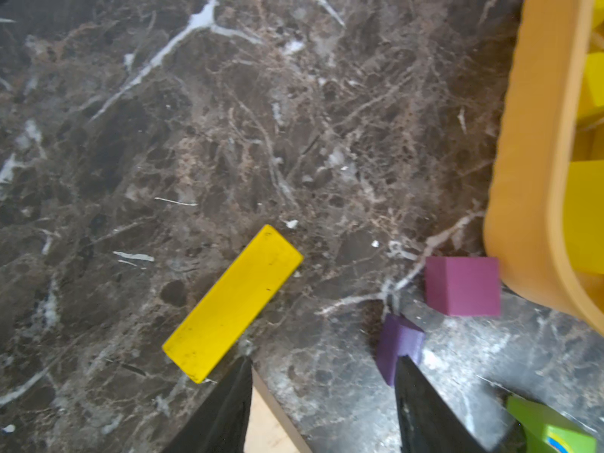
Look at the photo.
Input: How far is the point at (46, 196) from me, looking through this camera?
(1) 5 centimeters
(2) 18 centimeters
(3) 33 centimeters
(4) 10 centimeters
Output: (2) 18 centimeters
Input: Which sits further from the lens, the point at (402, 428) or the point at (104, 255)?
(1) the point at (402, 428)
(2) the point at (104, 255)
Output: (2) the point at (104, 255)
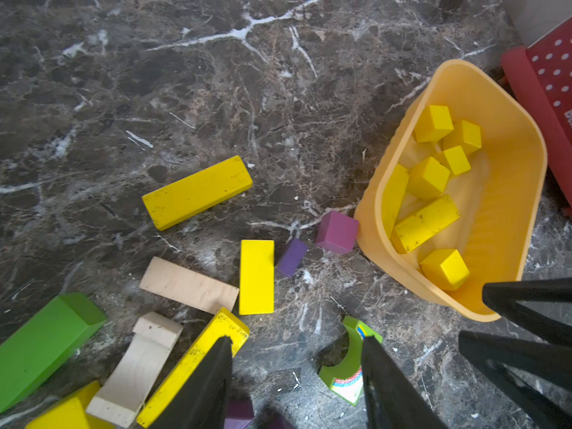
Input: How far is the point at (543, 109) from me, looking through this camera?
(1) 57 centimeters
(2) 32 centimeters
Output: (2) 32 centimeters
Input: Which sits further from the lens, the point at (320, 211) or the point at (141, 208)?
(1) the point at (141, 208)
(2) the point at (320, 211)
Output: (2) the point at (320, 211)
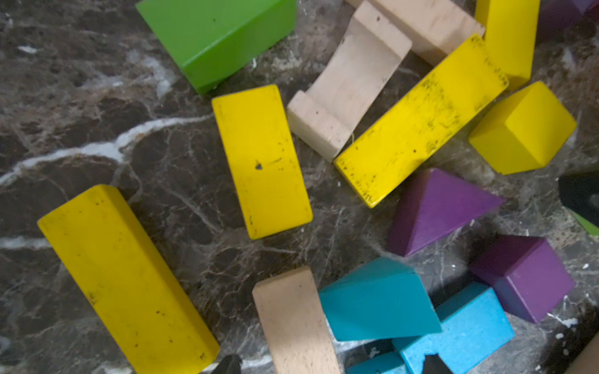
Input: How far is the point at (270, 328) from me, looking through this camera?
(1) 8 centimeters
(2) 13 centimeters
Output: (2) 13 centimeters
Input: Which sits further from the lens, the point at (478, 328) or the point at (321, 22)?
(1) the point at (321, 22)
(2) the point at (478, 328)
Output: (1) the point at (321, 22)
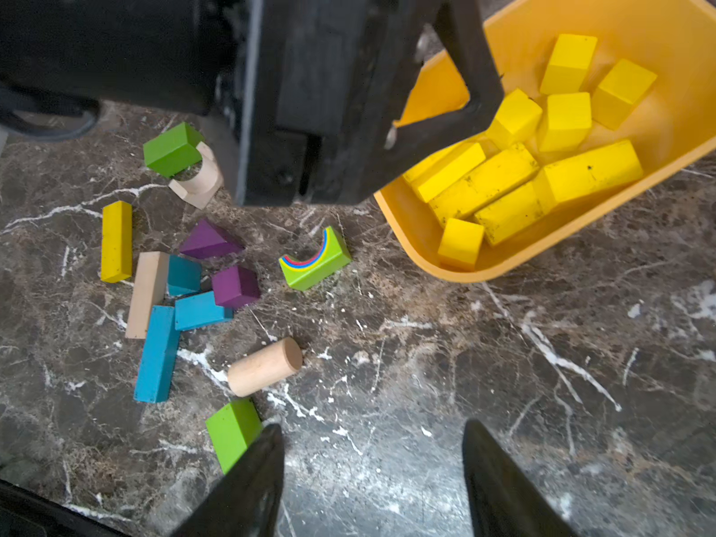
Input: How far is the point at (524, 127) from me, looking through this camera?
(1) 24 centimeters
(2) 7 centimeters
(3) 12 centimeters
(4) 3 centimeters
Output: (1) 24 centimeters
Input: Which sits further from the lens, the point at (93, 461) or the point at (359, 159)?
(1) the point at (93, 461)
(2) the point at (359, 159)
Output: (1) the point at (93, 461)
